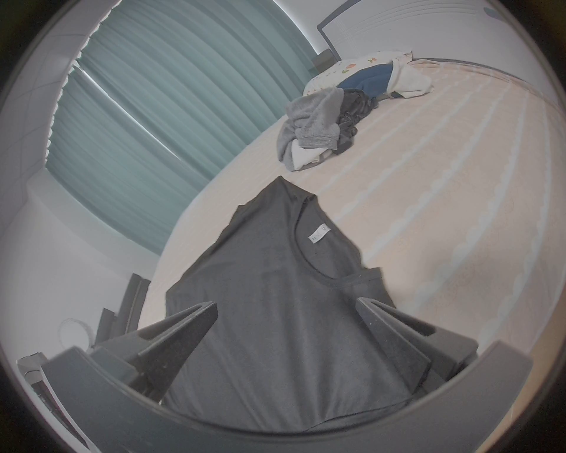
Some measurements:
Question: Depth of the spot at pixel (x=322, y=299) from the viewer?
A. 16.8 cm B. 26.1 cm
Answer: A. 16.8 cm

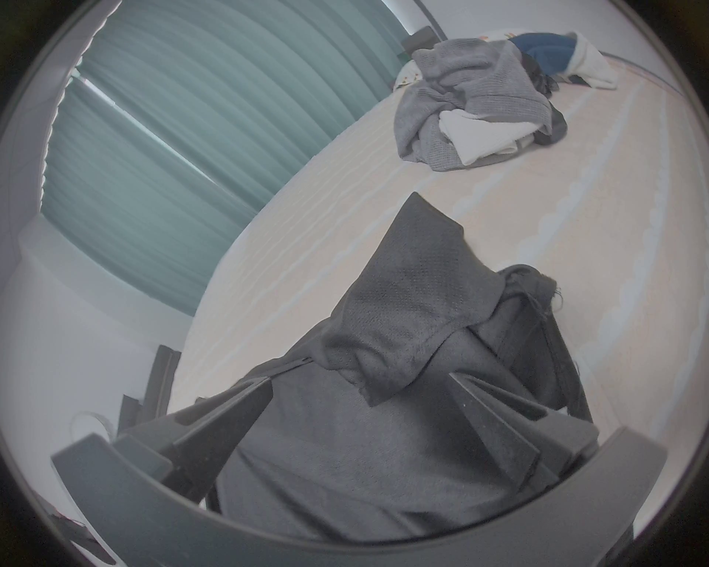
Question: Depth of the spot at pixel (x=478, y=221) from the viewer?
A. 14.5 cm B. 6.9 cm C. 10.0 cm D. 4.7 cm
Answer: A. 14.5 cm

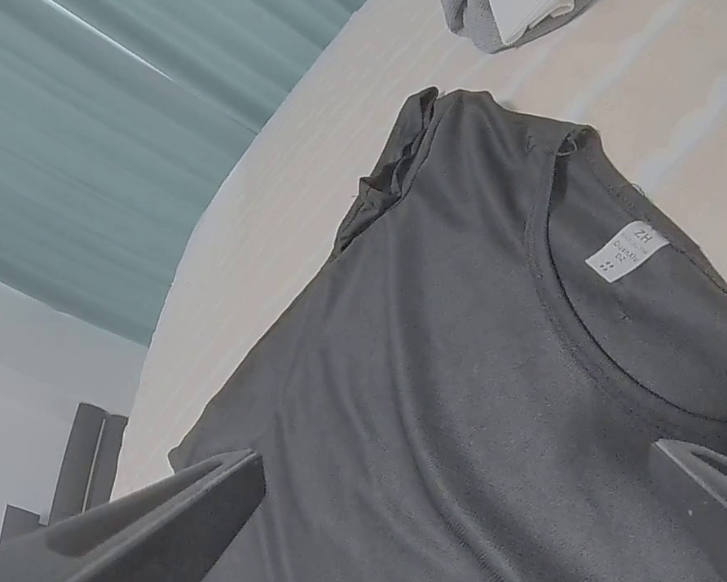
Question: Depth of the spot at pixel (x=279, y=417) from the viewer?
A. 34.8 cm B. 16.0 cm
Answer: A. 34.8 cm

